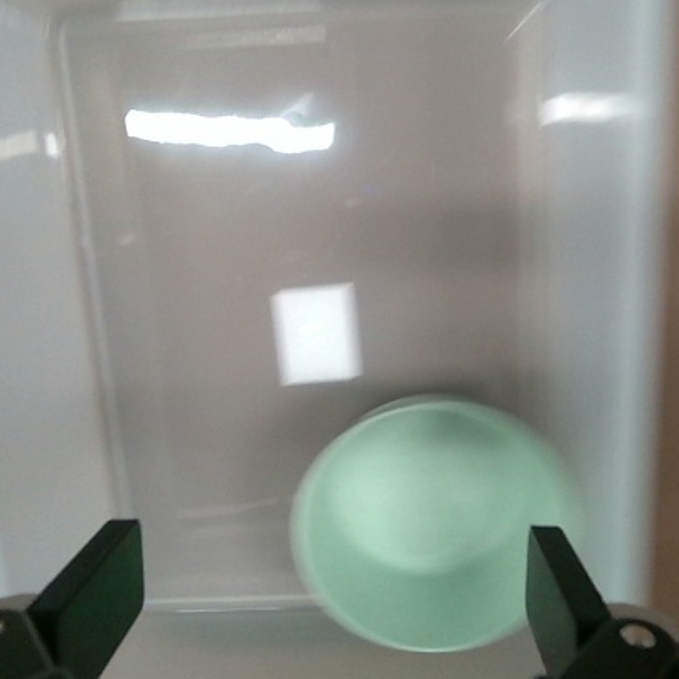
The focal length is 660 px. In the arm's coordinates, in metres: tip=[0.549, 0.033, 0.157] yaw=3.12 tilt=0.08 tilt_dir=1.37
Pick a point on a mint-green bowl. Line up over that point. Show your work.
Mint-green bowl: pixel (432, 519)
Going straight down, the gripper lands at: (361, 389)
Gap right in the image: about 0.035 m
Gap up in the image: about -0.069 m
Image right, in the arm's axes = (cos(yaw), sin(yaw)) = (cos(3.12), sin(3.12)) = (-1.000, 0.022)
Image up, in the arm's axes = (-sin(yaw), cos(yaw)) = (-0.022, -1.000)
Move = gap right * image right + gap up * image up = 0.035 * (-1.000, 0.022) + (-0.069) * (-0.022, -1.000) = (-0.033, 0.070) m
Target = tip + move = (0.549, 0.033) + (-0.033, 0.070) = (0.516, 0.103) m
Distance to move = sqrt((-0.033)^2 + 0.070^2) = 0.077 m
Lined up already (within 0.02 m)? 0.077 >= 0.02, so no
